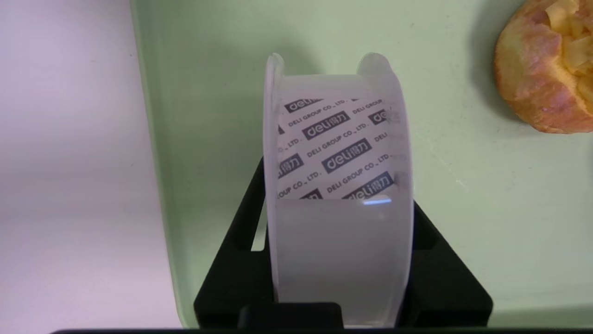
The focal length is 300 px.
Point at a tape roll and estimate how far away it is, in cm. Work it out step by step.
Location: (340, 195)
Edges: (265, 193), (412, 188)
Size in pixels = √((412 − 265)² + (193 − 188)²) = 147 px
Physical size ≈ 3.7 cm
Depth = focal length × physical size ÷ size in pixels = 300 × 3.7 ÷ 147 = 7.6 cm
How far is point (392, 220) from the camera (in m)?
0.074
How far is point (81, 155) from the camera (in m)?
0.173
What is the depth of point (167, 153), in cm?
17.3
